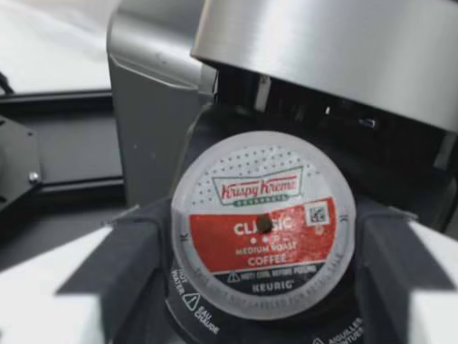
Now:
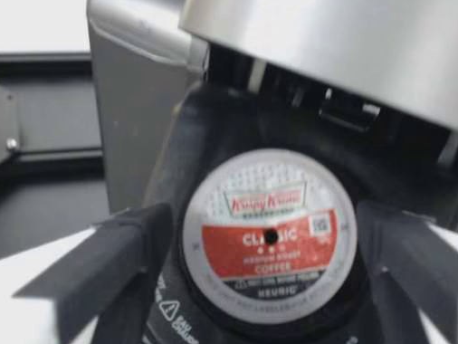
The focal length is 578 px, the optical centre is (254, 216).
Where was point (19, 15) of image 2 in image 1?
[36, 57]
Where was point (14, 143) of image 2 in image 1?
[35, 176]
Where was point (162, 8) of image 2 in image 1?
[174, 41]
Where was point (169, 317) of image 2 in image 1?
[192, 307]
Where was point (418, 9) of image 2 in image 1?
[392, 28]
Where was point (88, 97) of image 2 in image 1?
[108, 130]
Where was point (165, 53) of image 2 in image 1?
[178, 81]
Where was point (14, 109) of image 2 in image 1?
[35, 145]
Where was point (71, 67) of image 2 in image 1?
[87, 103]
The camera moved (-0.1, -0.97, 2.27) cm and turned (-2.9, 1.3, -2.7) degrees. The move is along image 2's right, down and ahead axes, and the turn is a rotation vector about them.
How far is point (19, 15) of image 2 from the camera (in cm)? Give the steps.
Same point in image 1: (36, 57)
Lens distortion: small
With the camera's turn undone = (36, 57) rotated by (2.9, -1.3, 2.7) degrees = (26, 13)
Parallax in x = 26 − 19 = 7 px, too small to triangulate
Depth ≈ 67.1 cm
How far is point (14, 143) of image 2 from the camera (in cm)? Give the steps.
Same point in image 1: (35, 176)
Lens distortion: small
With the camera's turn undone = (35, 176) rotated by (2.9, -1.3, 2.7) degrees = (22, 135)
Parallax in x = 22 − 14 = 8 px, too small to triangulate
Depth ≈ 51.1 cm
